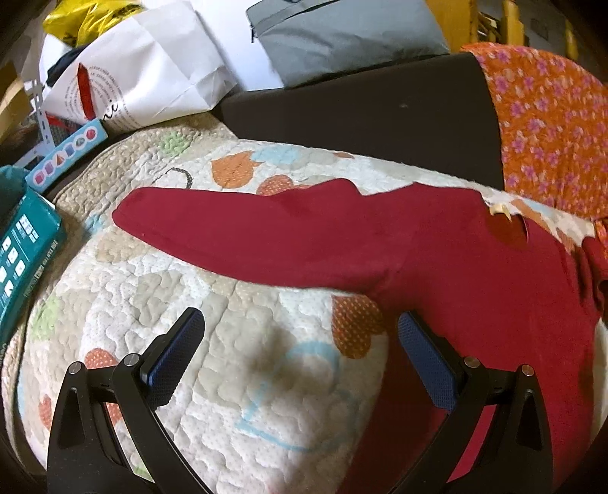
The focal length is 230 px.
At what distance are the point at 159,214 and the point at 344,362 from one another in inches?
11.05

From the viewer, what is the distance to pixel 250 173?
0.335 metres

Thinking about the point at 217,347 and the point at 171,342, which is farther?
the point at 217,347

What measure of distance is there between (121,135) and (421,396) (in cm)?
66.4

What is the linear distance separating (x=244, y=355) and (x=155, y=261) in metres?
0.151

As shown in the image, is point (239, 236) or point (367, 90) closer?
point (239, 236)

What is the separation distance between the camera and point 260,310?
20.3cm

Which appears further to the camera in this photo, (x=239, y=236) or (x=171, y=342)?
(x=239, y=236)

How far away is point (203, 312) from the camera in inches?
7.79

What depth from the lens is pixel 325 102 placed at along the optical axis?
37.7 cm

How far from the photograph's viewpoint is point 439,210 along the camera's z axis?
0.256 metres

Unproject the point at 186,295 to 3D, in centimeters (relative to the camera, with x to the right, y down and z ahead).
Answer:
(-11.2, 4.5, 20.8)

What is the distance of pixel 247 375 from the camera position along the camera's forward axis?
16.4 cm

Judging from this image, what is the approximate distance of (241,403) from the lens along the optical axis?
0.147 meters

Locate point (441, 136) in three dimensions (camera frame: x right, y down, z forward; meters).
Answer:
(0.258, -0.206, 0.336)

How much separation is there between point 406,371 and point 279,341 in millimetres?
108

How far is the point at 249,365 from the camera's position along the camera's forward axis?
6.69 inches
